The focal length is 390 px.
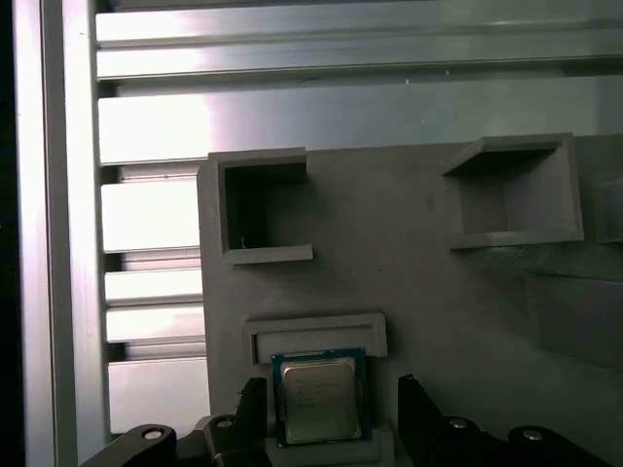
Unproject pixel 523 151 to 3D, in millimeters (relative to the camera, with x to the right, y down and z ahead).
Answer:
(75, -31, 136)

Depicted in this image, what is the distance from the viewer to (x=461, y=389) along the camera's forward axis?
6.57 inches

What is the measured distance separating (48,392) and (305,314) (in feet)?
0.393

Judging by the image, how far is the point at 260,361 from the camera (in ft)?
0.512

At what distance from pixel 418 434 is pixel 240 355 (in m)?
0.079

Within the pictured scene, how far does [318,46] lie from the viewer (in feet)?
0.588

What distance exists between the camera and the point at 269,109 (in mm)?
177

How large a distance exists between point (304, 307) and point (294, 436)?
0.051m

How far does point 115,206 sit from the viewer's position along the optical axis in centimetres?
17.4

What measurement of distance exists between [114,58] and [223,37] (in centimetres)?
5.1

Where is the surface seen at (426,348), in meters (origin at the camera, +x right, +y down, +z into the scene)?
(0.050, 0.048, 0.167)

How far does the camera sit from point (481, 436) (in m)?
0.104

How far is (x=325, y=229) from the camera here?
16.9 cm

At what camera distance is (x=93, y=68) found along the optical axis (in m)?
0.177

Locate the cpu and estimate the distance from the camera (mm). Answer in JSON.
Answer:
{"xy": [320, 394], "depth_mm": 151}
